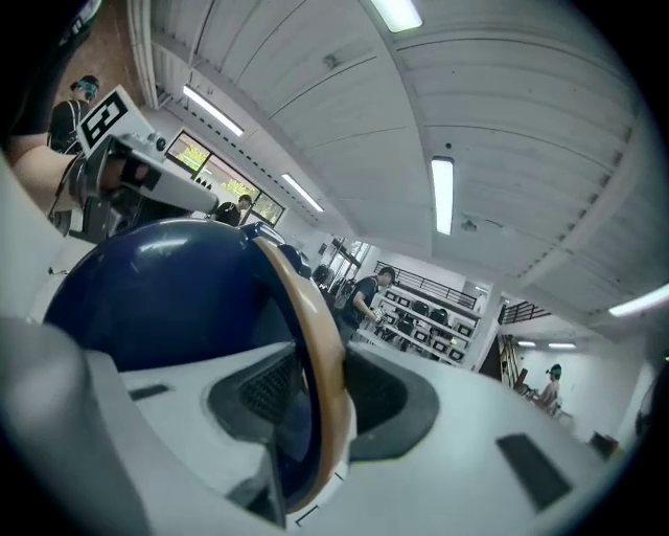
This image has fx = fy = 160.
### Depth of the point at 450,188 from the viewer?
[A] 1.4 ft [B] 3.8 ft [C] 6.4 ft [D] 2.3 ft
B

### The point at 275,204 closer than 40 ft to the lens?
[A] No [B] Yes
B

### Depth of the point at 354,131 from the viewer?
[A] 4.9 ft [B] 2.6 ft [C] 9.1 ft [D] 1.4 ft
A

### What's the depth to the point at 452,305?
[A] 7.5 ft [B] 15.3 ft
A

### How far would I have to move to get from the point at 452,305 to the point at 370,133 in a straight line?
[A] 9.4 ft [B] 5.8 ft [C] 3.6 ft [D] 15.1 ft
A

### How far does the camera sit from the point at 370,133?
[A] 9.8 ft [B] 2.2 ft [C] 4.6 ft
C

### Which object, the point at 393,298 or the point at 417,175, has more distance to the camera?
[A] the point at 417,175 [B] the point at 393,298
B

